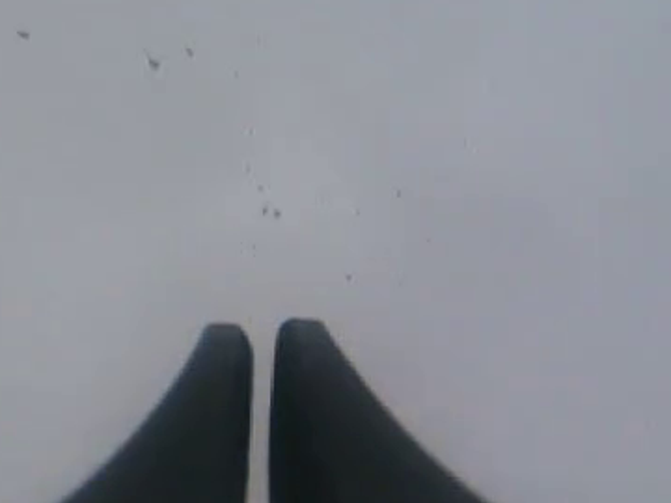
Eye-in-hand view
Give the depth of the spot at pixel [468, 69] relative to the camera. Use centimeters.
67 cm
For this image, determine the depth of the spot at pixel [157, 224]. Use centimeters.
65 cm
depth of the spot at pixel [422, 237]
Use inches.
27 in
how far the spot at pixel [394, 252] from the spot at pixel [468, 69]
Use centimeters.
14 cm
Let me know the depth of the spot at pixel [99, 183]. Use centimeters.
64 cm
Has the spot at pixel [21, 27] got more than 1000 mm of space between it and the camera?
no
